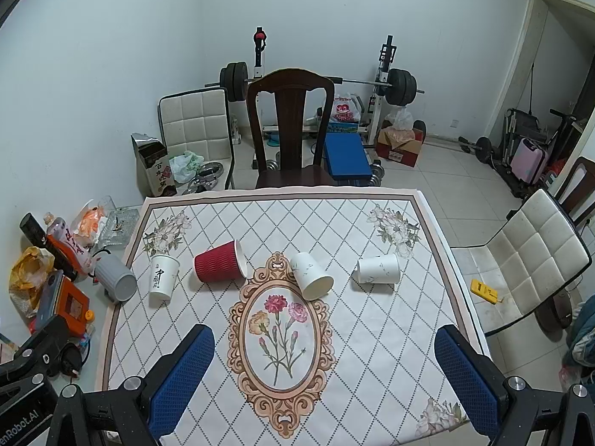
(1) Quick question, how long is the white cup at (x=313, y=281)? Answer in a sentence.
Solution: In real life, the white cup at (x=313, y=281) is about 10.2 centimeters long.
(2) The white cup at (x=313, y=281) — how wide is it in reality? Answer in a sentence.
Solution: The width of the white cup at (x=313, y=281) is 5.8 centimeters.
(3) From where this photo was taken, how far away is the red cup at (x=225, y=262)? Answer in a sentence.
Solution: Measured from the camera, the red cup at (x=225, y=262) is 51.3 centimeters away.
